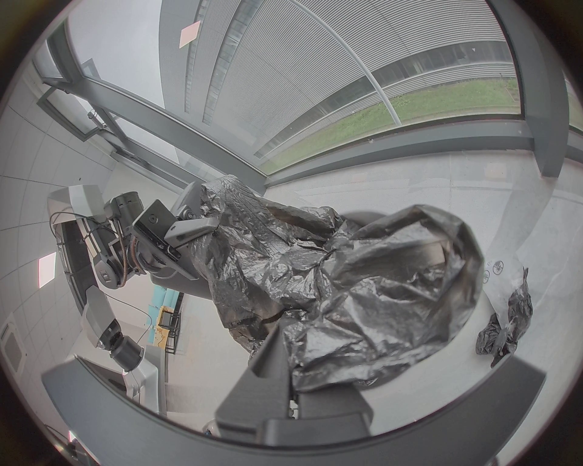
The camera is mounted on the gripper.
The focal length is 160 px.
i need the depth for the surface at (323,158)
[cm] Around 69.0 centimetres.
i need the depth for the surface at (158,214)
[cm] Around 15.3 centimetres.
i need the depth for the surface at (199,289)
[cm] Around 36.8 centimetres.
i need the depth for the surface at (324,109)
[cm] Around 46.9 centimetres.
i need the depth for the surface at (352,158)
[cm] Around 54.4 centimetres.
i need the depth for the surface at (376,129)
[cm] Around 44.8 centimetres.
